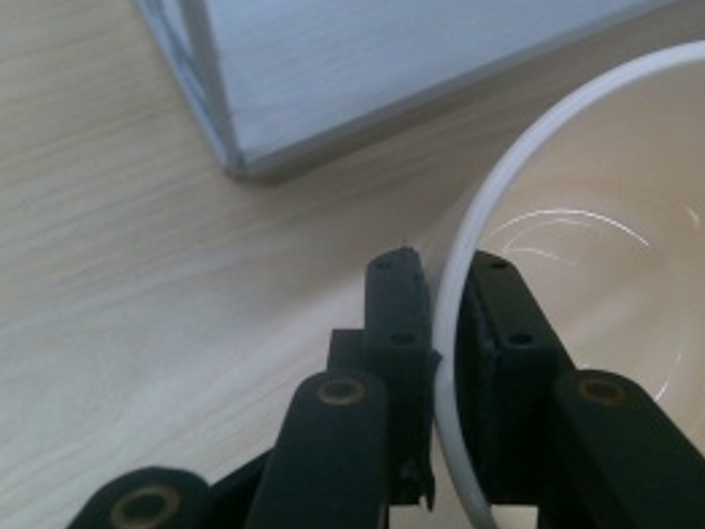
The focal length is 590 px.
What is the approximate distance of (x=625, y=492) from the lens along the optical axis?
0.179ft

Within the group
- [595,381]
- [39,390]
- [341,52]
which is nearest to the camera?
[595,381]

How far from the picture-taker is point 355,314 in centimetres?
18.8

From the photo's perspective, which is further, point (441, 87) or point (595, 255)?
point (441, 87)

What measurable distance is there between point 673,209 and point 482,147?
0.236ft

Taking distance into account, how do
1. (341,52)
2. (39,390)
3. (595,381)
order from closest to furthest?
(595,381), (39,390), (341,52)

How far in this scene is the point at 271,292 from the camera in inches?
7.43

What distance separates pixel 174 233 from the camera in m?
0.192

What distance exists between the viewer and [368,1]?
209 millimetres

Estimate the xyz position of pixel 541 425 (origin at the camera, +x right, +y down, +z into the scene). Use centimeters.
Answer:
(2.5, 2.1, 7.6)

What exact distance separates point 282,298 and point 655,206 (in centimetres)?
11.5

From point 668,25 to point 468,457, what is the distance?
0.761 ft

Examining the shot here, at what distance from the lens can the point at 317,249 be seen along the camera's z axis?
0.638 feet

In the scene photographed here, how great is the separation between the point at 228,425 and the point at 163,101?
11.3 centimetres

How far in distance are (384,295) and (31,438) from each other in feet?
0.432

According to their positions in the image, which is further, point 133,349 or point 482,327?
point 133,349

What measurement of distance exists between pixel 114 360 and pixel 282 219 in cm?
6.7

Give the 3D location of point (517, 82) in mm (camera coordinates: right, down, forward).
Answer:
(63, -70, 222)

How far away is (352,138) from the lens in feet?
0.684

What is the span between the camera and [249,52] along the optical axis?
199 mm

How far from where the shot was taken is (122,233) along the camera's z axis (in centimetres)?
19.1

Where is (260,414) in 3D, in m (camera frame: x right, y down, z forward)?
(-0.027, 0.045, 0.177)
